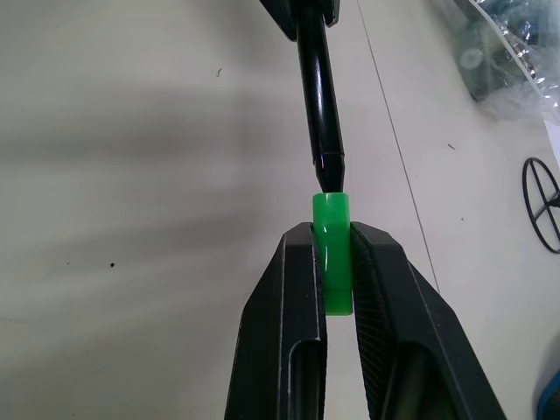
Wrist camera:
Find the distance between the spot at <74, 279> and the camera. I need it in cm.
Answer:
13.6
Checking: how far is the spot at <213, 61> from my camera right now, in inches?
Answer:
8.0
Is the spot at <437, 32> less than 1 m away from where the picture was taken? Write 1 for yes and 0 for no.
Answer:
1
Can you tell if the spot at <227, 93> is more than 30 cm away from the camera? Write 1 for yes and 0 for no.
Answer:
0
